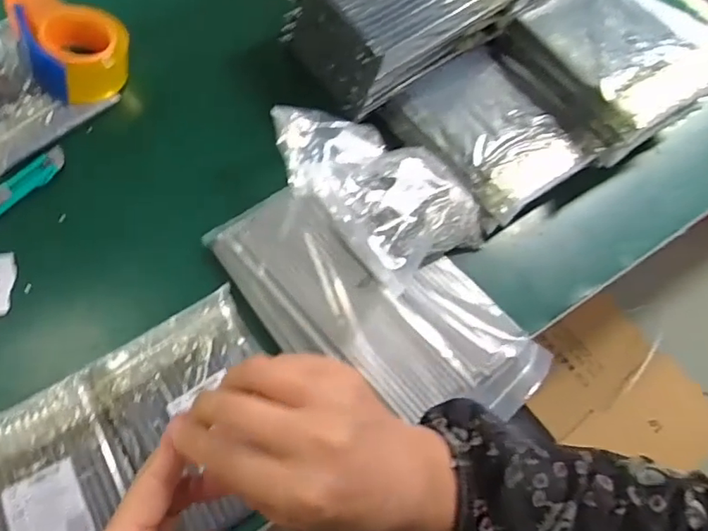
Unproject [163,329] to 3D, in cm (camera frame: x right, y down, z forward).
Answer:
(-17.9, 6.0, 49.4)

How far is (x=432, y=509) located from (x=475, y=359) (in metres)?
0.264

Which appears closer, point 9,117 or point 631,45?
point 9,117

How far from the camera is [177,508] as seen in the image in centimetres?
27.5

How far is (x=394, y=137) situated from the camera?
625 millimetres

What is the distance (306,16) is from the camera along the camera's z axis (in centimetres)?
60.3

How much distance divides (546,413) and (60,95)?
100.5cm

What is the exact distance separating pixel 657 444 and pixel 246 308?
0.926 meters

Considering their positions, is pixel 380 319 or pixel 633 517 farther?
pixel 380 319

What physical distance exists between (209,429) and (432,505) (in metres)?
0.111

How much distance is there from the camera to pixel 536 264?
0.600 m

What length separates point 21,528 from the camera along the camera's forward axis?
1.377ft

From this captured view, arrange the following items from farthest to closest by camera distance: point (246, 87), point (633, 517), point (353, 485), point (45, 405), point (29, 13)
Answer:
point (246, 87) → point (29, 13) → point (45, 405) → point (633, 517) → point (353, 485)

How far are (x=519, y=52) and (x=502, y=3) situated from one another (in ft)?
0.221

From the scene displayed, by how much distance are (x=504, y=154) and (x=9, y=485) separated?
0.556 meters

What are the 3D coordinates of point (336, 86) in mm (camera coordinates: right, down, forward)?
(-23, -208, 624)

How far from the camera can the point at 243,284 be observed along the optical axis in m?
0.530

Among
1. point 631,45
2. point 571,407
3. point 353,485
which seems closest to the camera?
point 353,485

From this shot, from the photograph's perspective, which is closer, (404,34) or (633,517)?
(633,517)

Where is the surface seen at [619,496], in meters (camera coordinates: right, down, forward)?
(0.125, 0.111, 0.297)

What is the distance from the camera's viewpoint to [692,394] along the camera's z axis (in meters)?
1.136

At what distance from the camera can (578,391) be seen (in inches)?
44.15

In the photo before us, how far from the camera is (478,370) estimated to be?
0.524m
